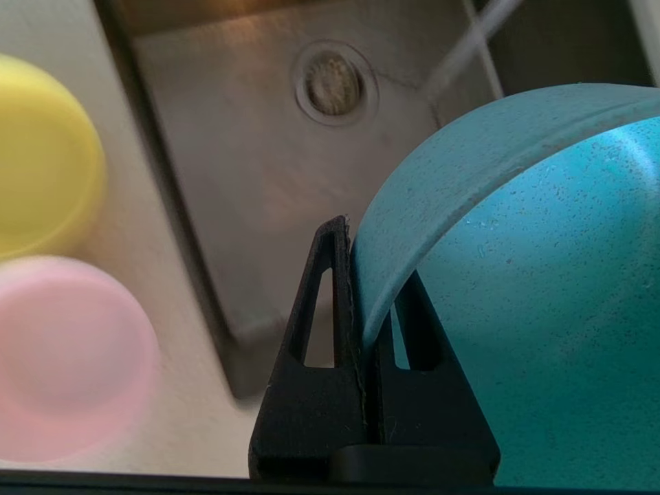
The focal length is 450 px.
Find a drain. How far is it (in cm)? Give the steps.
Position in the image: (335, 84)
Edges: (335, 41), (335, 124)
Size in the image = 124 - 41 = 83 px
Physical size: about 11.9 cm
Depth = focal length * physical size / size in the image = 450 * 11.9 / 83 = 64.5 cm
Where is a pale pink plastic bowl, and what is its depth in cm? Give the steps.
Position in the image: (48, 353)
Edges: (47, 256), (47, 460)
Size in the image = 460 - 256 = 204 px
Physical size: about 12.3 cm
Depth = focal length * physical size / size in the image = 450 * 12.3 / 204 = 27.1 cm
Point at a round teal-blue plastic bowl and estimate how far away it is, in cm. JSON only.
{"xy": [558, 210], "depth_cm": 14.3}
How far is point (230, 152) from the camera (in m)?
0.574
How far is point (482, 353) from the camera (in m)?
0.154
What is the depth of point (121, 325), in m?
0.293
